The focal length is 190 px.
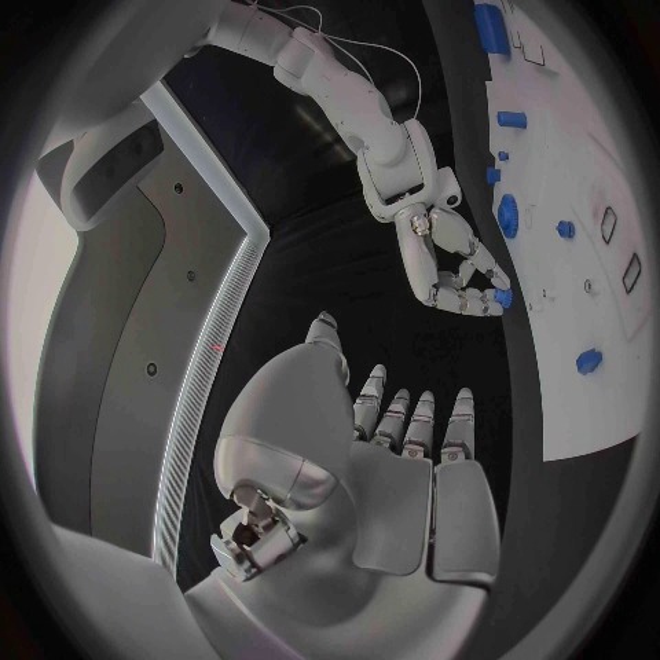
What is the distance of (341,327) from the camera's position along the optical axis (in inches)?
34.32

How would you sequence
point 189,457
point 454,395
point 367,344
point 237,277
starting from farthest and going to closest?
point 237,277
point 189,457
point 367,344
point 454,395

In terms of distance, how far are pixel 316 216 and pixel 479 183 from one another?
4.356 ft

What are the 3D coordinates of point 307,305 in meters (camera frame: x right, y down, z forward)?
(-0.150, -0.113, 1.060)

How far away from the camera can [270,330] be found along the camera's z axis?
44.87 inches

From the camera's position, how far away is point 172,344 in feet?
3.274

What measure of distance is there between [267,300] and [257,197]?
2.930 ft

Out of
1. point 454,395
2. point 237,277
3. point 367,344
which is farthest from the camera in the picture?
point 237,277

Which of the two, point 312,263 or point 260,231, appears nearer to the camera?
point 312,263

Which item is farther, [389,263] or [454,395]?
[389,263]

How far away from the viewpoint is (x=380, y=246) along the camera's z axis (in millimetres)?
963

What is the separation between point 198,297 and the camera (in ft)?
3.836

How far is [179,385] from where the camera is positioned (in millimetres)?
1030

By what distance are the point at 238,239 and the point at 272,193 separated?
0.462 meters

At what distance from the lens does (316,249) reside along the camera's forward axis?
1.240 m

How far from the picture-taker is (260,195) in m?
1.483

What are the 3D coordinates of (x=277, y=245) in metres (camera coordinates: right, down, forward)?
(-0.518, -0.628, 1.589)

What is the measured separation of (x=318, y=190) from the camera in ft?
4.485

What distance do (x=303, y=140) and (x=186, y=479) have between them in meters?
2.221

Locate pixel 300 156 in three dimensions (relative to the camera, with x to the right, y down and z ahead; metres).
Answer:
(-0.249, -1.066, 1.158)

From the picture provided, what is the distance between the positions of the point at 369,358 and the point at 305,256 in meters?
0.814

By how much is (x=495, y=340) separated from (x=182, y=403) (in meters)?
1.800
